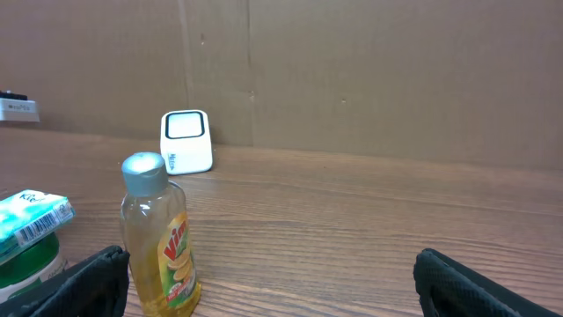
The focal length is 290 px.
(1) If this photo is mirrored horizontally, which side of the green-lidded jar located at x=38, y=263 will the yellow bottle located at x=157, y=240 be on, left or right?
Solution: Left.
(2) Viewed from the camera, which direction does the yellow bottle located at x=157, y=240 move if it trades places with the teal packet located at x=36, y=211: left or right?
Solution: Left.
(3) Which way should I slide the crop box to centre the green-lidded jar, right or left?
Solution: Left.
